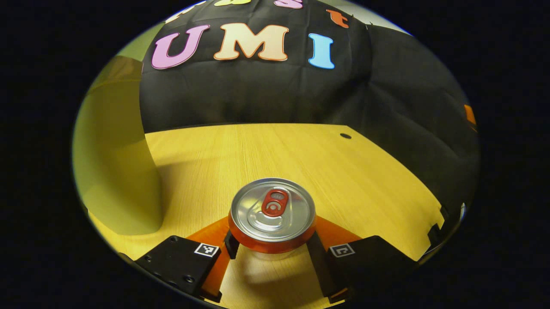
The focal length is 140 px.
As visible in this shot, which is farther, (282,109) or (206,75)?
(282,109)

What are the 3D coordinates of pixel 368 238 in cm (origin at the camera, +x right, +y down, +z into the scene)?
(7.0, 7.0, 6.4)

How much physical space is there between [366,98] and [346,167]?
0.539 metres

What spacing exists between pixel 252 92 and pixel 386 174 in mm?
632

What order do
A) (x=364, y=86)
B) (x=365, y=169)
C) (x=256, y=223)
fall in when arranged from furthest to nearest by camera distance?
(x=364, y=86)
(x=365, y=169)
(x=256, y=223)

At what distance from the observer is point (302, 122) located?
2.267ft

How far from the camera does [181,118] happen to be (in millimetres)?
505

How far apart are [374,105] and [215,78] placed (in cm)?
80.5

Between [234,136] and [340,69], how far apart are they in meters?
0.652

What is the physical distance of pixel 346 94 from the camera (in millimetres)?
570

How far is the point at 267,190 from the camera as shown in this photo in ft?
0.339

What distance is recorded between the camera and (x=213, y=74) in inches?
17.25

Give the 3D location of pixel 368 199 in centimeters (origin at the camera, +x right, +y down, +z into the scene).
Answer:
(20.3, 10.7, 23.2)

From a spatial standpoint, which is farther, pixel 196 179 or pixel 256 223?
pixel 196 179

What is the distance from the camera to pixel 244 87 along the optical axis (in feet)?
1.691

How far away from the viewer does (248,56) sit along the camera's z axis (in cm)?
43.0

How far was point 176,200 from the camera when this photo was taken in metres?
0.188

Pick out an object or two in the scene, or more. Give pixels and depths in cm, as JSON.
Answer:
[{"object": "pop can", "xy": [272, 215], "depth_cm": 8.8}]
